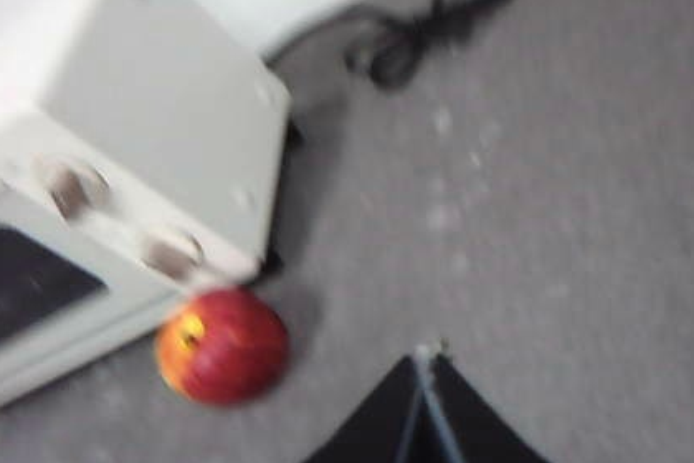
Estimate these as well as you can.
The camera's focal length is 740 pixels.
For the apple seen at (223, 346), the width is 7.4 cm.
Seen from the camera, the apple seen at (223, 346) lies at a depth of 43.6 cm.
